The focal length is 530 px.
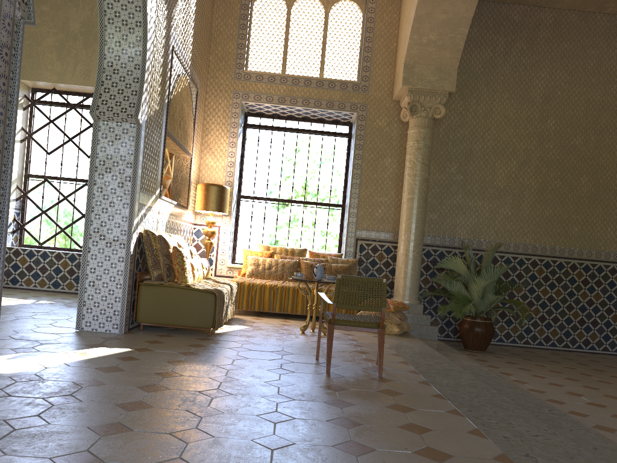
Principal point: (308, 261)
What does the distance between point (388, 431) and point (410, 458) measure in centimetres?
58

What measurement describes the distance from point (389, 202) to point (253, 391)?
28.0ft

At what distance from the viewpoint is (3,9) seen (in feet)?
13.6

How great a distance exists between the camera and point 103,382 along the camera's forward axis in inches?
203

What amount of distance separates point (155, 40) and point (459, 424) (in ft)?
23.2

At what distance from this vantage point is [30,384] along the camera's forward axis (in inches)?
191

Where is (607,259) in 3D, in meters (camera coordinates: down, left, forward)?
(-0.04, -7.36, 13.16)

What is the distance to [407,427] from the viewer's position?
4.60m

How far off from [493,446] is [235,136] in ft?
33.4

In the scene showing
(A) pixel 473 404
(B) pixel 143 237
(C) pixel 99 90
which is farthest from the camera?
(B) pixel 143 237

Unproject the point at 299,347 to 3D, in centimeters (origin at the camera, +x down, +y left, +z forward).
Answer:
(131, 14, 810)

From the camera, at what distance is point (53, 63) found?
12713 mm

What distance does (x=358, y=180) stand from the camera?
510 inches

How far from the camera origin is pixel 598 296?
13.2m

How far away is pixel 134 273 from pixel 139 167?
1.61 meters

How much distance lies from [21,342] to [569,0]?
13531mm

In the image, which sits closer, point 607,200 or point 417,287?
point 417,287

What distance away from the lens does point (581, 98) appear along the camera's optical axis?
13098 mm

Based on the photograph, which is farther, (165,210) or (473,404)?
(165,210)

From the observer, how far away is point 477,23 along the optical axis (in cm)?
1301

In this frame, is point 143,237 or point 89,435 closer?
point 89,435

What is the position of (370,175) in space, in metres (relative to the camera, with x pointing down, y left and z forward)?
(-2.09, -1.50, 12.97)

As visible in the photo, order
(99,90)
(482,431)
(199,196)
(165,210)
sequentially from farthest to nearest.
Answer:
(199,196), (165,210), (99,90), (482,431)
